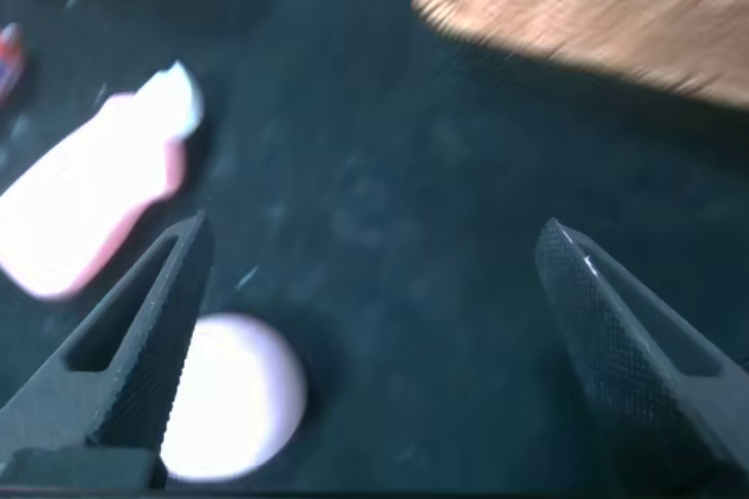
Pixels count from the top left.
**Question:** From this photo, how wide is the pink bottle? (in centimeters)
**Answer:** I'd put it at 4.9 cm.

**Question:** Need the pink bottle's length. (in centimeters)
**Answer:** It's 12.4 cm long.

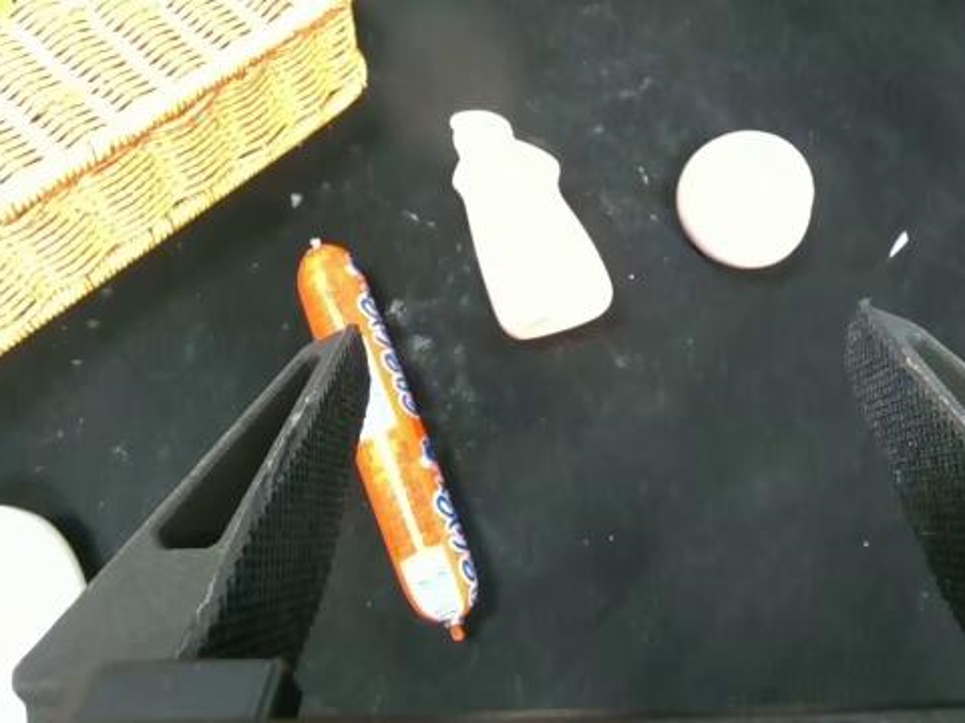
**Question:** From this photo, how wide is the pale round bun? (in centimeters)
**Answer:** I'd put it at 6.6 cm.

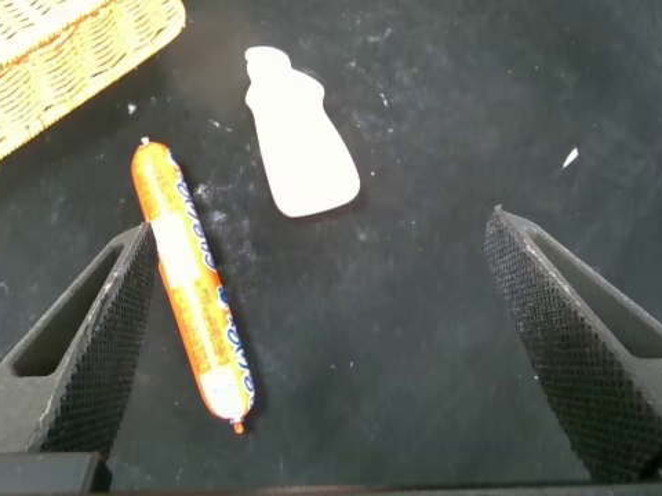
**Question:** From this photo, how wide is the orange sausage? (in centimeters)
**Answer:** I'd put it at 3.0 cm.

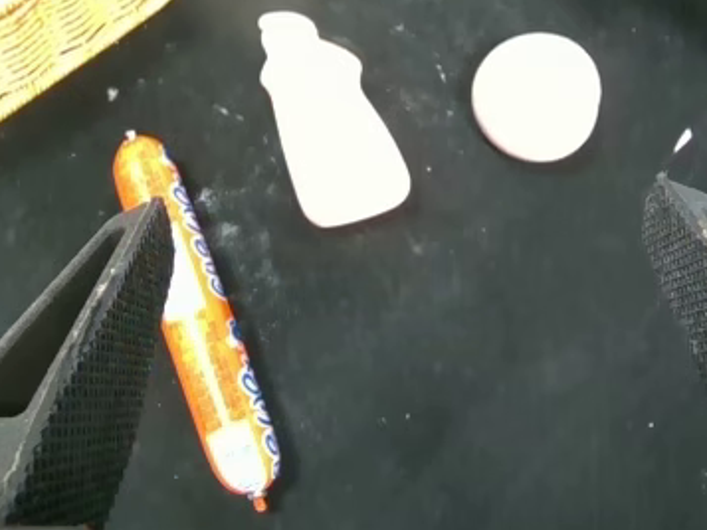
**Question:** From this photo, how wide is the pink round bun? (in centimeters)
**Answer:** I'd put it at 6.6 cm.

